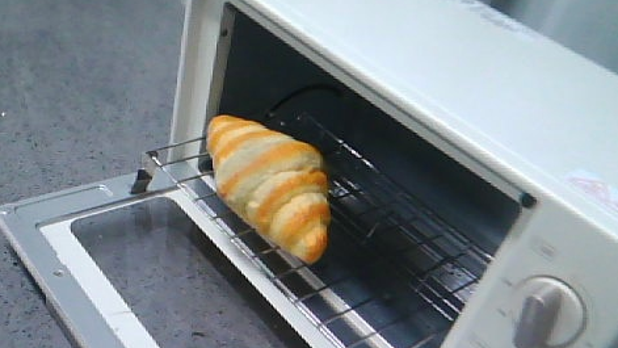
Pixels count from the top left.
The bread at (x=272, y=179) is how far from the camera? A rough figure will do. Roughly 42 cm from the viewpoint.
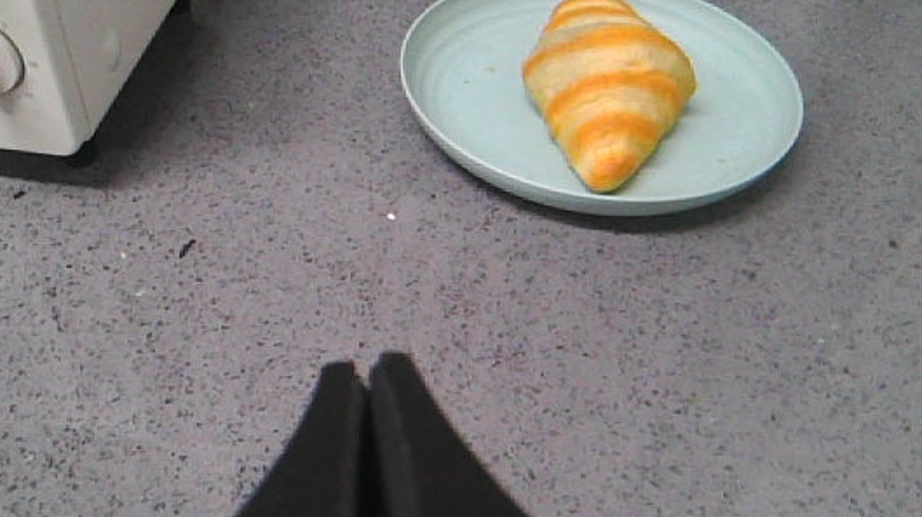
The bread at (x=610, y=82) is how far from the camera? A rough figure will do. Roughly 41 cm from the viewpoint.
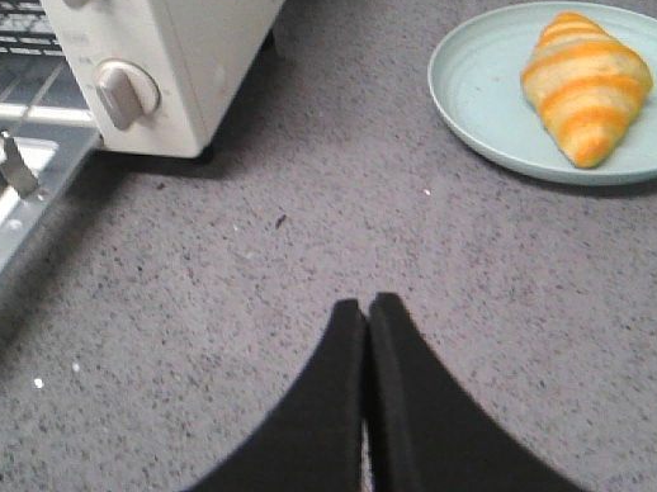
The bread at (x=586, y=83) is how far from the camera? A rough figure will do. Roughly 40 cm from the viewpoint.
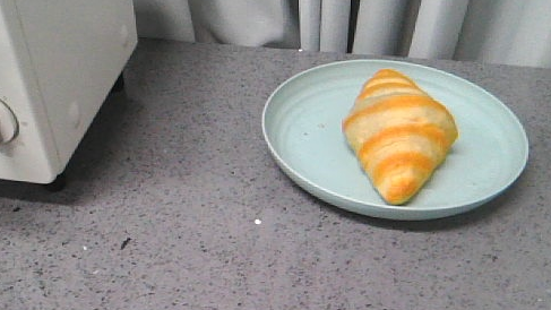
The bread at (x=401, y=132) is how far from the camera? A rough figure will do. Roughly 41 cm from the viewpoint.
